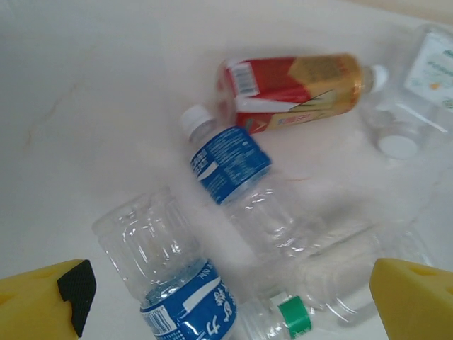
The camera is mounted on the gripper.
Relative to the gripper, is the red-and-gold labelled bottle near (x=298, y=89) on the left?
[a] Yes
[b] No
b
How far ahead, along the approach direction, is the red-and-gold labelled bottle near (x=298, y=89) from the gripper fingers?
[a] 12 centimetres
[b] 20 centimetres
b
